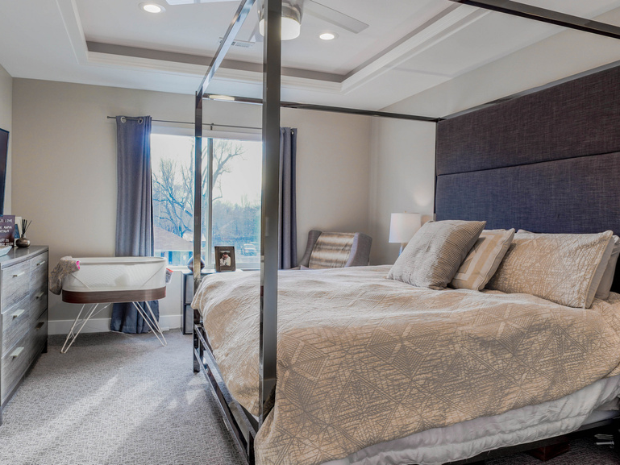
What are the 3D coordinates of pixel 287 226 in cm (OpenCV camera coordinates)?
(-25, -6, 496)

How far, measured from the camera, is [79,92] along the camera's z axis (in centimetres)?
431

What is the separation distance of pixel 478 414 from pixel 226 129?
3.94m

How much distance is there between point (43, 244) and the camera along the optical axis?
4250mm

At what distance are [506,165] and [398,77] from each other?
1392 mm

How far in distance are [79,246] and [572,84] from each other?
4.30 m

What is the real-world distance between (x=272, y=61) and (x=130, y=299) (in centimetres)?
279

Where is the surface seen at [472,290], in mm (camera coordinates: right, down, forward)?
(905, 324, 2487)

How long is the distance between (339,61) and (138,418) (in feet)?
11.1

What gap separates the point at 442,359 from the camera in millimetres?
1685

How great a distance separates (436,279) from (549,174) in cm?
101

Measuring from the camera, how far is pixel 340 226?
534 centimetres

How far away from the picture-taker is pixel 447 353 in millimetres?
1700

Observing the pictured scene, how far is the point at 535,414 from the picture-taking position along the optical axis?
6.05ft

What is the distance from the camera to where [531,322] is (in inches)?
74.4

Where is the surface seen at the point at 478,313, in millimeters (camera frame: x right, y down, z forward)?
(717, 343, 1894)

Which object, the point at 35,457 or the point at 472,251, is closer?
the point at 35,457

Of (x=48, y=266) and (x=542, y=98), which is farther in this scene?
(x=48, y=266)

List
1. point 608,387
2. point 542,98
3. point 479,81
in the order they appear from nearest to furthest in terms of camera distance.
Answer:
point 608,387, point 542,98, point 479,81

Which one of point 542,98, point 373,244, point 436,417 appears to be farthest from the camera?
point 373,244

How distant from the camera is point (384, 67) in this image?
375cm

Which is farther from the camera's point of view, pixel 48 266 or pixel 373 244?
pixel 373 244

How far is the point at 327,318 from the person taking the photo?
5.76 feet
